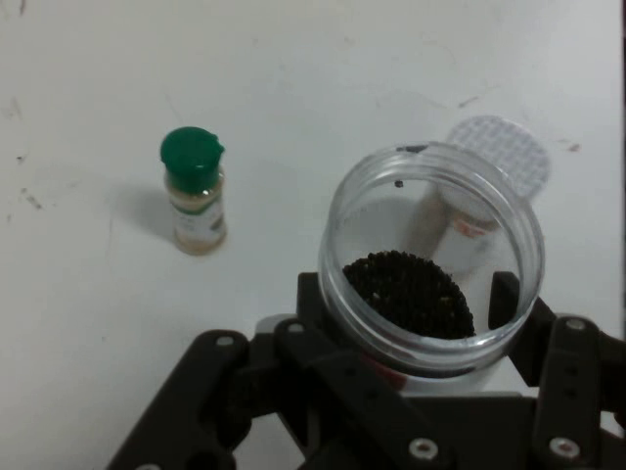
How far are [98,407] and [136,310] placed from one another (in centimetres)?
6.7

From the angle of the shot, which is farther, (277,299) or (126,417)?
(277,299)

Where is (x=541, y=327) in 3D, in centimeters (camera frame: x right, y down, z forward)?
(6.2, 2.5, 16.2)

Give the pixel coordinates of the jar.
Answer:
(433,258)

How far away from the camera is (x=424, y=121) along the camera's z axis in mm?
518

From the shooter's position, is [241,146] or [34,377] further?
[241,146]

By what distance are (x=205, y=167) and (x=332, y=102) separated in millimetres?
200

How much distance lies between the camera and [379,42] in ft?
1.849

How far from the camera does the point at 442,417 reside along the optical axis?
0.113 meters

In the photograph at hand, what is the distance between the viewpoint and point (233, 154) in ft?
1.586

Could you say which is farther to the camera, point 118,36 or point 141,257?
point 118,36

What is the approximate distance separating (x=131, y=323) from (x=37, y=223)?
0.108 meters

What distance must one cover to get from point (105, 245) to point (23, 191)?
0.259ft

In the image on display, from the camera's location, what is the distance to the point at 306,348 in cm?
13.5

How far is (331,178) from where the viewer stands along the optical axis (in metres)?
0.479

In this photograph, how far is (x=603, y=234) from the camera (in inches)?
18.65

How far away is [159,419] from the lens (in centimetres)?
11.1

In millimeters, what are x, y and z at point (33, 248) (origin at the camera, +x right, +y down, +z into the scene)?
(-200, 10, 426)
